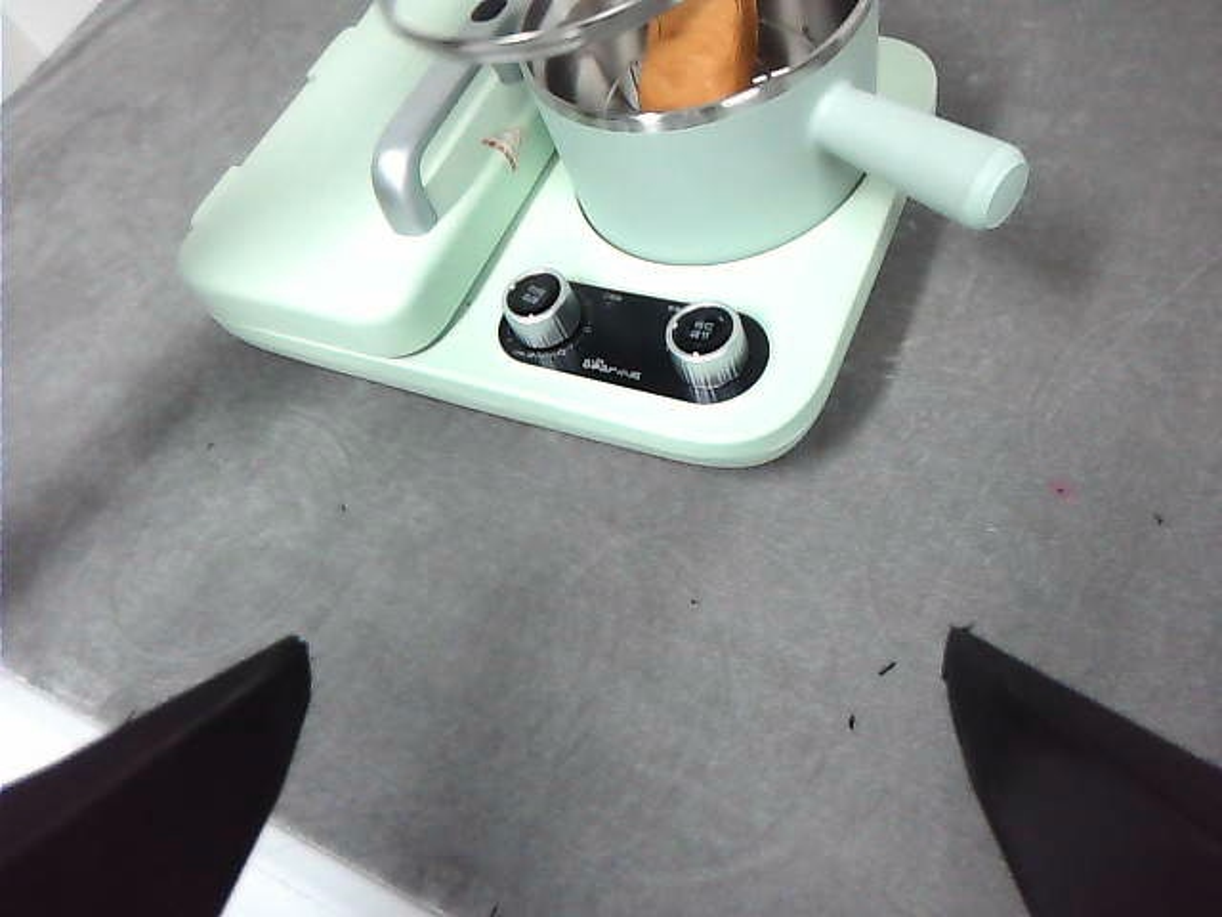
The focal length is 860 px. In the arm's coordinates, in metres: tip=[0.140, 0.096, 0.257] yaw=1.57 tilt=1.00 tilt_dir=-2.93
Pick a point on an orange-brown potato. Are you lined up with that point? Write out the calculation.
Orange-brown potato: at (697, 54)
Where the gripper would land, going straight down: (833, 896)
Error right in the image ~ 0.000 m
Error up in the image ~ 0.301 m
Image right, in the arm's axes = (cos(yaw), sin(yaw)) = (cos(1.57), sin(1.57)) = (0.001, 1.000)
Image up, in the arm's axes = (-sin(yaw), cos(yaw)) = (-1.000, 0.001)
Move = error right * image right + error up * image up = 0.000 * (0.001, 1.000) + 0.301 * (-1.000, 0.001) = (-0.301, 0.000) m
Goal = tip + move = (0.140, 0.096) + (-0.301, 0.000) = (-0.161, 0.096) m
Distance to move = sqrt((-0.301)**2 + 0.000**2) = 0.301 m
Lined up (within 0.02 m)? 0.301 >= 0.02, so no
